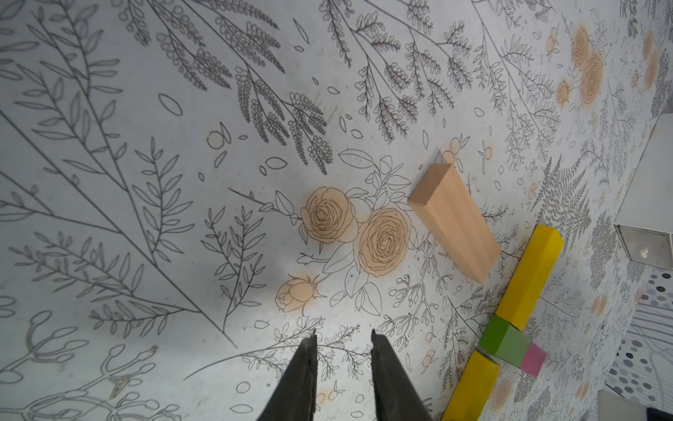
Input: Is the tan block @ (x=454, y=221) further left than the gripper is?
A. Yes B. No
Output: B
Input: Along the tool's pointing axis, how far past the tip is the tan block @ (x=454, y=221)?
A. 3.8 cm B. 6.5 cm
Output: B
